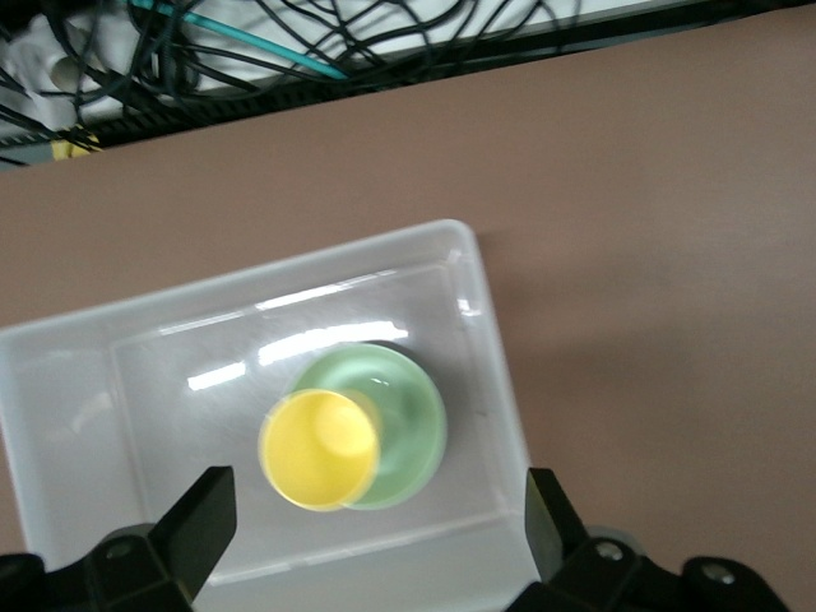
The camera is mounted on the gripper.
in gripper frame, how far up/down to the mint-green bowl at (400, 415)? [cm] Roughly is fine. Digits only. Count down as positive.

4

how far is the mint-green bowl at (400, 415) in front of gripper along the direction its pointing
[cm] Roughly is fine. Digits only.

24

